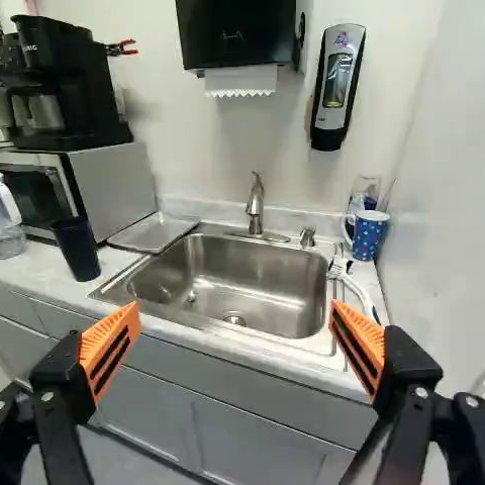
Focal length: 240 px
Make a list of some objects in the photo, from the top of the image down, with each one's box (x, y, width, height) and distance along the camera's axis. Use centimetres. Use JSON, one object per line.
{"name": "black paper towel dispenser", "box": [176, 0, 124, 70], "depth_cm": 56.1}
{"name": "black coffee maker", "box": [2, 15, 130, 136], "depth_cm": 68.7}
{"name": "clear glass", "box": [323, 54, 30, 54], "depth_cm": 59.9}
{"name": "silver faucet", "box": [246, 171, 19, 64], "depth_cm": 82.8}
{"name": "clear glass", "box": [350, 175, 31, 35], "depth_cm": 75.9}
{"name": "blue patterned mug", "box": [341, 210, 49, 51], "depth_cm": 67.7}
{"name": "metal tray", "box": [107, 211, 93, 44], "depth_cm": 92.3}
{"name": "black plastic cup", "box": [51, 217, 50, 65], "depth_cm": 59.5}
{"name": "stainless steel sink", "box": [90, 224, 238, 116], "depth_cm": 96.2}
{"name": "silver faucet", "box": [300, 226, 16, 23], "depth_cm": 83.1}
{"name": "white dish brush", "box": [326, 256, 55, 68], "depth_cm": 63.0}

